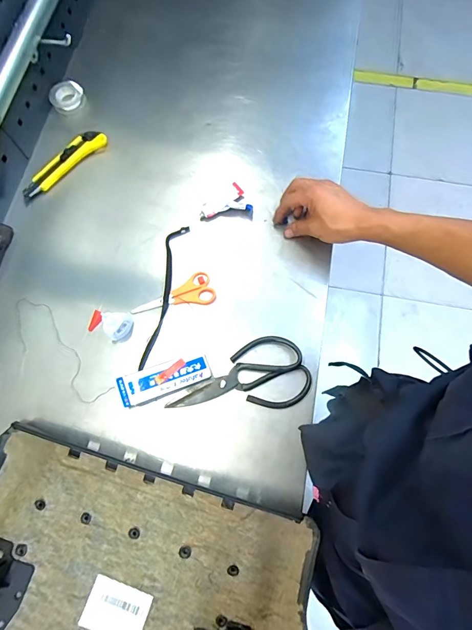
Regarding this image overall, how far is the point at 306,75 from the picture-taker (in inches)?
25.69

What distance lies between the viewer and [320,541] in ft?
1.408

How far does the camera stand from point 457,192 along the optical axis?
162.0cm

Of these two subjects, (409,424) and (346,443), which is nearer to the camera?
(409,424)

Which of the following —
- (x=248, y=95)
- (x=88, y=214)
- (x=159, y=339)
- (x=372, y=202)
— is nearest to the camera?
(x=159, y=339)

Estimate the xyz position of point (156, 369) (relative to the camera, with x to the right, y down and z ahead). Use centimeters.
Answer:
(-10.6, 7.3, 47.5)

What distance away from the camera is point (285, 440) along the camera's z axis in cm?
47.3

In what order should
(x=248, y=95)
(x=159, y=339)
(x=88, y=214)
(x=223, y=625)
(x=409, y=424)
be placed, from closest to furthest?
(x=409, y=424) < (x=223, y=625) < (x=159, y=339) < (x=88, y=214) < (x=248, y=95)

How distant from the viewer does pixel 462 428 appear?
25.0cm

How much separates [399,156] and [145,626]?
1843 millimetres

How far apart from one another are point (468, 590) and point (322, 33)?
2.735ft

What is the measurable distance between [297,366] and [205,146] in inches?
15.74

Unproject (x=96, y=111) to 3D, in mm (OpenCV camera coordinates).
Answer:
(-244, -355, 618)

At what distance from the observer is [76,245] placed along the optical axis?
1.854ft

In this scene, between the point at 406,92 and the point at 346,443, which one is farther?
the point at 406,92

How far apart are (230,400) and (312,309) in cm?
18.0

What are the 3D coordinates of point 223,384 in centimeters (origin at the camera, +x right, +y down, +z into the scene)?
(-1.7, 9.7, 48.8)

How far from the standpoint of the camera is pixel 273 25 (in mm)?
685

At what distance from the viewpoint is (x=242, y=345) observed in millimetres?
516

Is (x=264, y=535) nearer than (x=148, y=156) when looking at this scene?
Yes

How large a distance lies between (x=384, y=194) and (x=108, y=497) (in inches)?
66.90

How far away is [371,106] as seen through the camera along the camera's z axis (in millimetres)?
1698

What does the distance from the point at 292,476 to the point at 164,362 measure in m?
0.226
